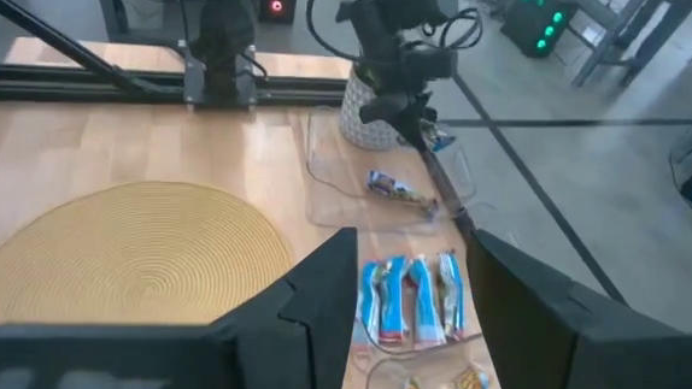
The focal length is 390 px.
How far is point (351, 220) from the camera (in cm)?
62.5
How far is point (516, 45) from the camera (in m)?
3.474
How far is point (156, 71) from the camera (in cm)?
71.6
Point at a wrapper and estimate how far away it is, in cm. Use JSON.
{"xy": [429, 332], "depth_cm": 51.2}
